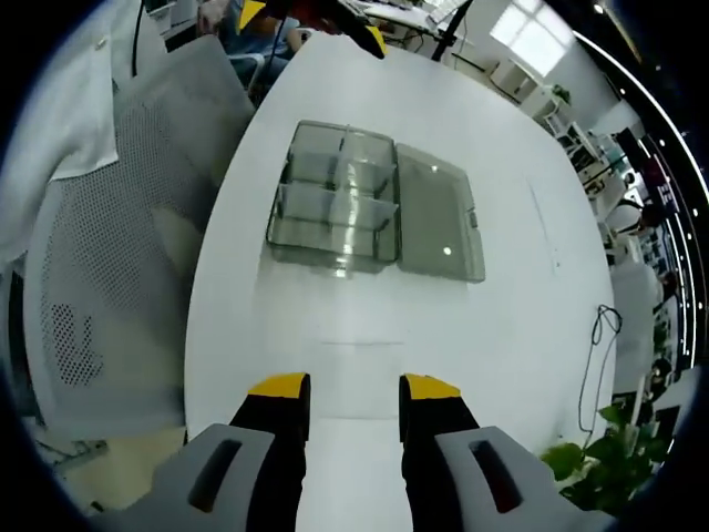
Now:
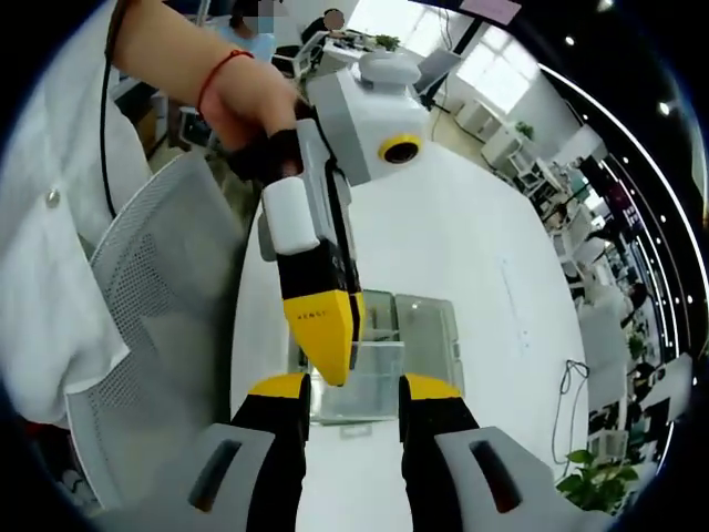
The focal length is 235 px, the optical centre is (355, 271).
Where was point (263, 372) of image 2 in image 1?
[243, 210]
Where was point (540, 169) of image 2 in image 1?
[576, 133]
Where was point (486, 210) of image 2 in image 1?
[511, 130]
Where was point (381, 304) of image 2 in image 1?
[382, 153]
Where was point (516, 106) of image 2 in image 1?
[553, 71]
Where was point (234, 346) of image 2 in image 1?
[221, 187]
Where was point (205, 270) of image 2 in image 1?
[208, 125]
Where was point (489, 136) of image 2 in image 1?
[524, 97]
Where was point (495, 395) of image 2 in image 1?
[524, 303]
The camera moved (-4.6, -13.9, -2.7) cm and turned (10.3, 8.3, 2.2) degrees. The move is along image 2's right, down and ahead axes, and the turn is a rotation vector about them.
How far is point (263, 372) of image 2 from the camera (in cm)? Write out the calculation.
Same point in image 1: (243, 210)
Lens distortion: too large to triangulate
Depth by eye ≈ 24.1 cm
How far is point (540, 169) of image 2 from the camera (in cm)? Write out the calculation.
Same point in image 1: (576, 133)
Lens distortion: too large to triangulate
Depth by eye ≈ 235.4 cm
